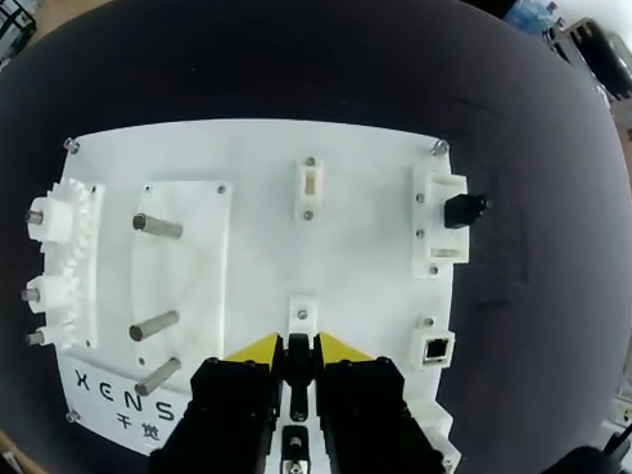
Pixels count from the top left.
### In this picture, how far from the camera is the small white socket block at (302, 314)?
14.8 centimeters.

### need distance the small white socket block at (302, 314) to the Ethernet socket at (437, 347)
8.0 centimeters.

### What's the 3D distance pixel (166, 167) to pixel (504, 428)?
35.2 centimeters.

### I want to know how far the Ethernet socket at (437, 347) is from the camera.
13.5 centimeters.

